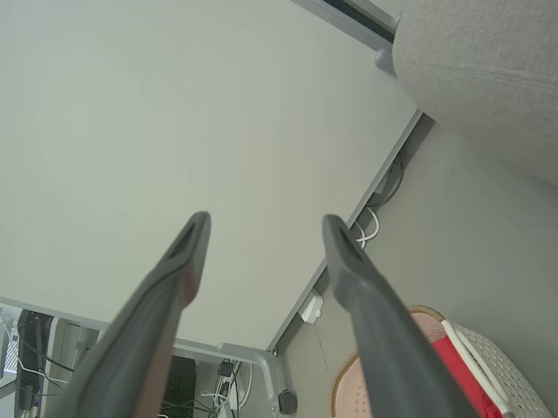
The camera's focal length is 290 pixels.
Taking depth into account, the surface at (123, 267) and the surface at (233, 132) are 18 inches apart.
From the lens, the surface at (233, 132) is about 25 inches away.
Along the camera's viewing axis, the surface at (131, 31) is 20 inches out.
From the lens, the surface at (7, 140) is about 22 inches away.
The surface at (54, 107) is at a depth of 22 inches.
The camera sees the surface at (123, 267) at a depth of 29 inches.
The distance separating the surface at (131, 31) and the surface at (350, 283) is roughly 25 inches.
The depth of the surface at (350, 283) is 3 inches.
